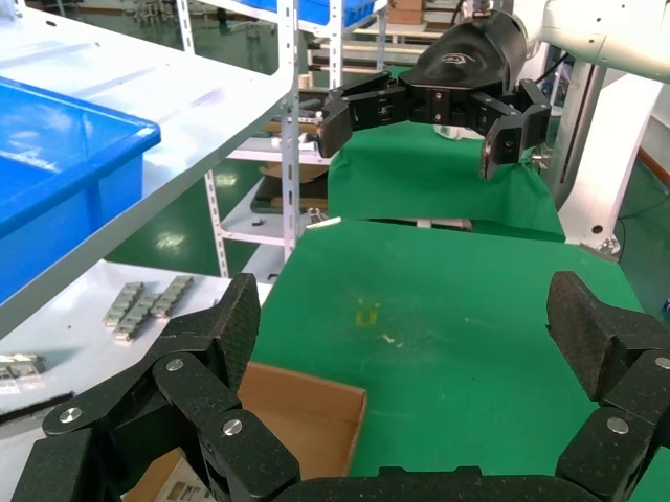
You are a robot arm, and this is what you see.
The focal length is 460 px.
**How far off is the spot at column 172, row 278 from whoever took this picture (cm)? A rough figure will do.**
approx. 96 centimetres

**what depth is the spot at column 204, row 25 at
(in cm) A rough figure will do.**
approx. 509 centimetres

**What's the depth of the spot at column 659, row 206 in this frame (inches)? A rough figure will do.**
approx. 111 inches

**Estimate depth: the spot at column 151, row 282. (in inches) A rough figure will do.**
approx. 37 inches

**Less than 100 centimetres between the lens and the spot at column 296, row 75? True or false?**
true

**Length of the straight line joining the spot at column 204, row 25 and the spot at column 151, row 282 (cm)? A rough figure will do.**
approx. 497 centimetres

